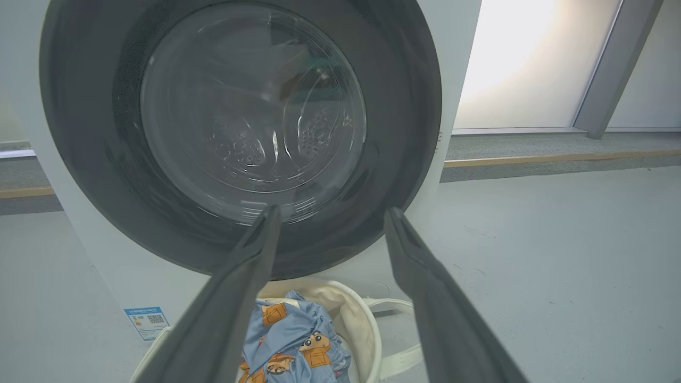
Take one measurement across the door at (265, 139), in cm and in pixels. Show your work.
Physical span ~ 47.9 cm
Opposite edges: (54, 139), (436, 139)
Apparent span = 436 - 54 = 382 px
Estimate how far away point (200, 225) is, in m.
0.403
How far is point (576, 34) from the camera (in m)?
1.268
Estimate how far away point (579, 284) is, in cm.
72.7
